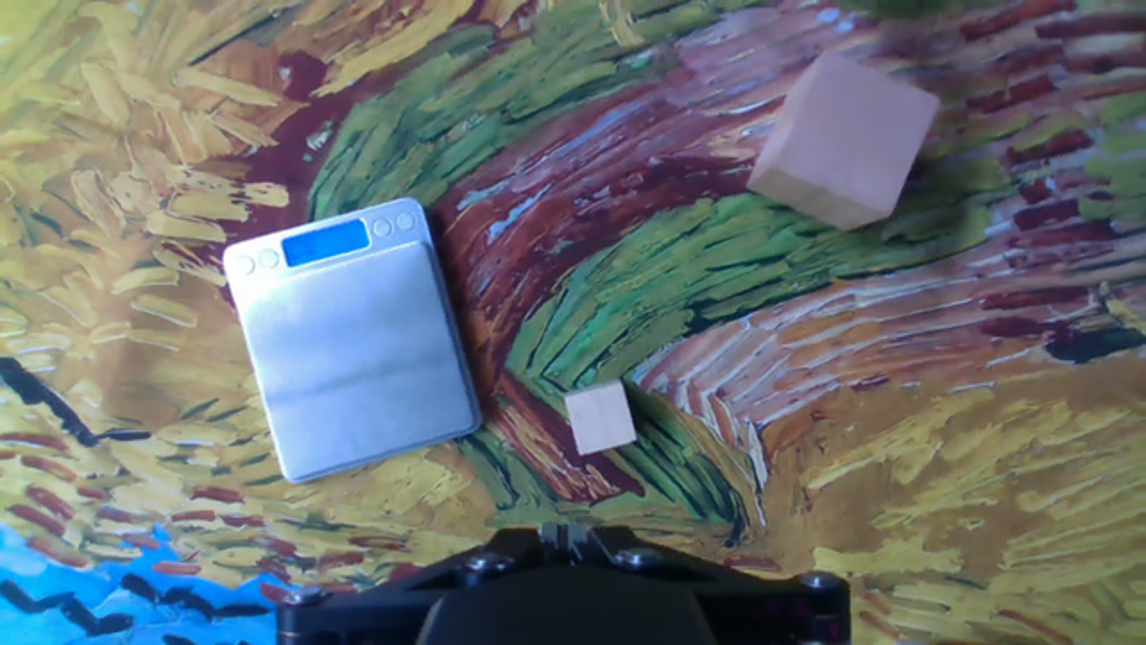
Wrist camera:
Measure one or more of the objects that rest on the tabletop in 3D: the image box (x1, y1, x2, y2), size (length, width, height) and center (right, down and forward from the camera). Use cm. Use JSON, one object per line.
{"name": "small wooden cube", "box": [748, 52, 938, 229], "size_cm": [6.5, 6.3, 5.9], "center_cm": [12.6, -8.5, 39.7]}

